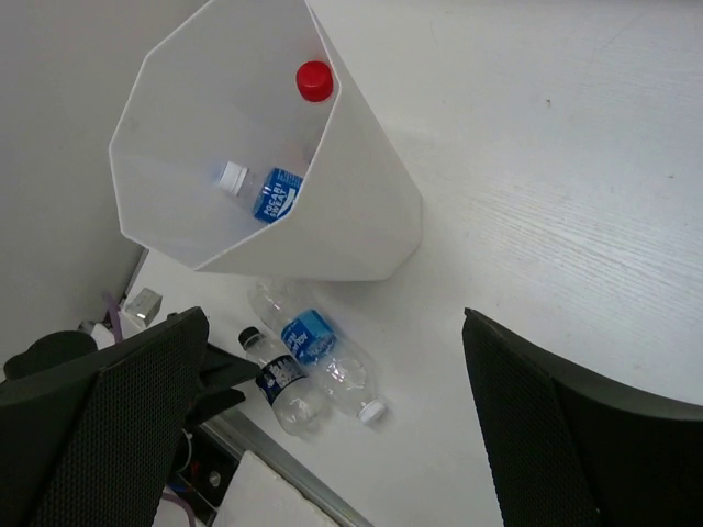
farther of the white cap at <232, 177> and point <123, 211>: the white cap at <232, 177>
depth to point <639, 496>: 6.1 cm
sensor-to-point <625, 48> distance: 46.8 cm
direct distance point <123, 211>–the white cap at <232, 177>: 13.1 cm
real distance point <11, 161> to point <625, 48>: 79.6 cm
